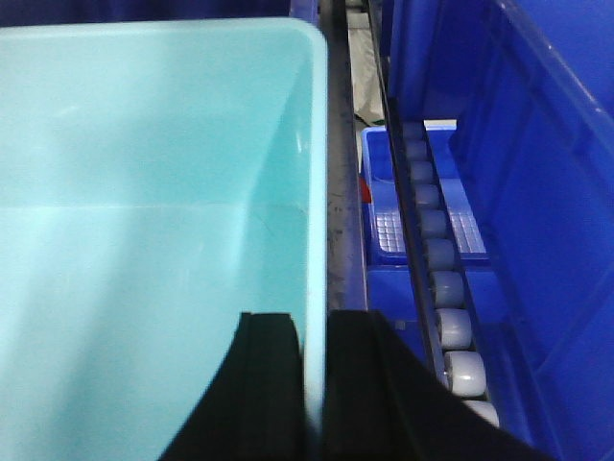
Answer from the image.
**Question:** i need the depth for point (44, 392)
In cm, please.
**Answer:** 19.4 centimetres

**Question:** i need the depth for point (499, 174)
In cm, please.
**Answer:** 38.5 centimetres

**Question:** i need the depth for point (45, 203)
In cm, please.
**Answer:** 23.0 centimetres

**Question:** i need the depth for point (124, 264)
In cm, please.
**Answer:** 22.5 centimetres

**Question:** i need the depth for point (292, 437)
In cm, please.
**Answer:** 7.5 centimetres

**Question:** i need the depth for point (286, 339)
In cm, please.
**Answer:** 9.9 centimetres

